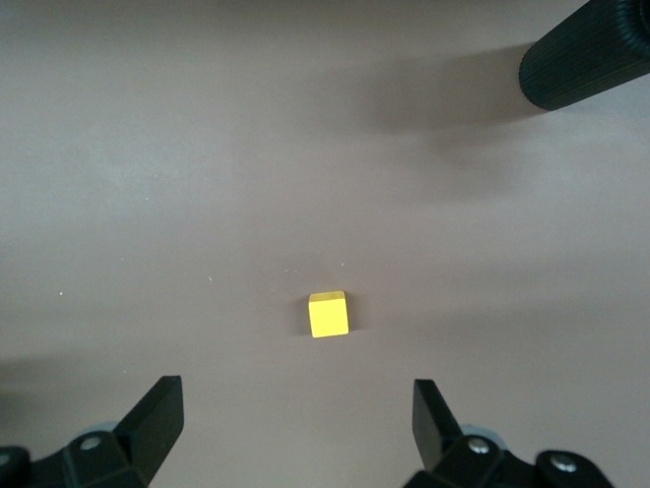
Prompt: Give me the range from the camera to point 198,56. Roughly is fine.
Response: 53 cm

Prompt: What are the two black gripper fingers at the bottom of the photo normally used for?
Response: They are normally used for grasping and holding objects.

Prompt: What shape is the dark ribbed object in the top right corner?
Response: Roughly cylindrical

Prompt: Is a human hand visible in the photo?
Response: No, there is no human hand in view.

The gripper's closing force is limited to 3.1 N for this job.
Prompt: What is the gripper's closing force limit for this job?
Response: The closing force limit is 3.1 N.

